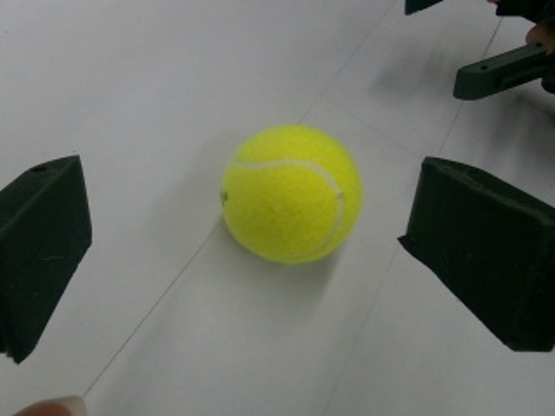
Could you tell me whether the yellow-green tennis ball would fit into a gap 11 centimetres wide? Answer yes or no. Yes
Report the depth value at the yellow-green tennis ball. In this image, the depth of the yellow-green tennis ball is roughly 15.3 centimetres.
